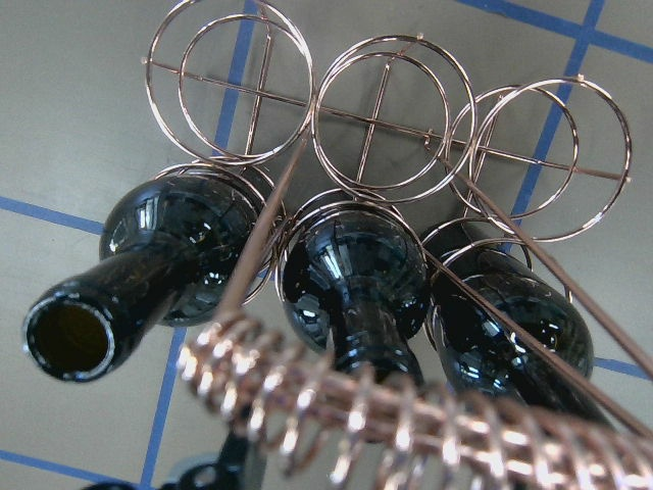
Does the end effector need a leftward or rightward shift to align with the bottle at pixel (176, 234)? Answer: left
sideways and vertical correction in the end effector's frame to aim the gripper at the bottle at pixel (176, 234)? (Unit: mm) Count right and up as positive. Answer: (-74, 60)
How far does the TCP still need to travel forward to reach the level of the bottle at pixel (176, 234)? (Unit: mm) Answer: 36
